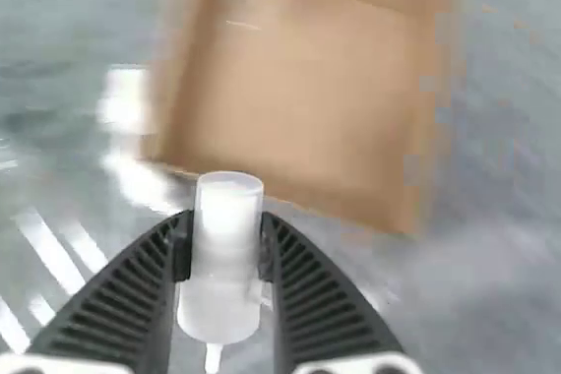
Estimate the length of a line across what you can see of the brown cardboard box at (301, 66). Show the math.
Real span: about 18.7 cm
Endpoints: (175, 30), (436, 106)
Apparent span = sqrt((436 - 175)^2 + (106 - 30)^2) = 272 px
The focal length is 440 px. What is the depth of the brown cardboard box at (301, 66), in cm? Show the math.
Distance = focal length * real span / apparent span = 440 * 18.7 / 272 = 30.2 cm
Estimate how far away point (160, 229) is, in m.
0.119
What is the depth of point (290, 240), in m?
0.121
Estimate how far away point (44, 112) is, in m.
0.289
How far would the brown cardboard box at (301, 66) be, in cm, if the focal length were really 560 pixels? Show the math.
Distance = focal length * real span / apparent span = 560 * 18.7 / 272 = 38.5 cm
